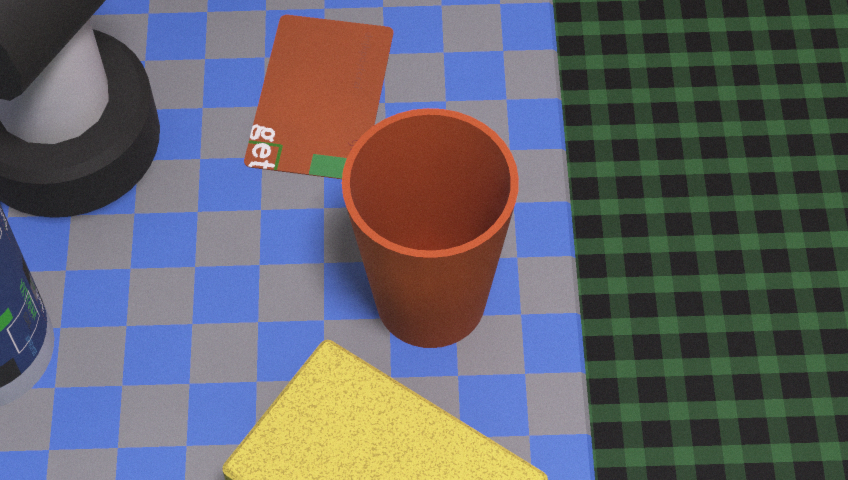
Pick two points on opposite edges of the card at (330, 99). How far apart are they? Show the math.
Actual size: about 5.4 cm
Edge pixels: (263, 85), (377, 109)
Size in the image = sqrt((377 - 263)^2 + (109 - 85)^2) = 116 px
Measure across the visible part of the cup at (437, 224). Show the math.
Actual size: about 6.1 cm
Edge pixels: (359, 248), (515, 201)
Size in the image = sqrt((515 - 359)^2 + (248 - 201)^2) = 163 px
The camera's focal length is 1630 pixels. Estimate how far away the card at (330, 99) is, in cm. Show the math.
Depth = focal length * actual size / size in the image = 1630 * 5.4 / 116 = 75.9 cm
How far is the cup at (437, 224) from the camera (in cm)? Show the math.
Depth = focal length * actual size / size in the image = 1630 * 6.1 / 163 = 61.0 cm
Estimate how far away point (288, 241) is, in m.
0.70
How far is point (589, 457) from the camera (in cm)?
65.2
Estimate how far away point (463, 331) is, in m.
0.67
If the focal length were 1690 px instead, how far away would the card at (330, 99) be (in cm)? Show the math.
Depth = focal length * actual size / size in the image = 1690 * 5.4 / 116 = 78.7 cm
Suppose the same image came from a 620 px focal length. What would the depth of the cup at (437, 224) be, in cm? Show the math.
Depth = focal length * actual size / size in the image = 620 * 6.1 / 163 = 23.2 cm
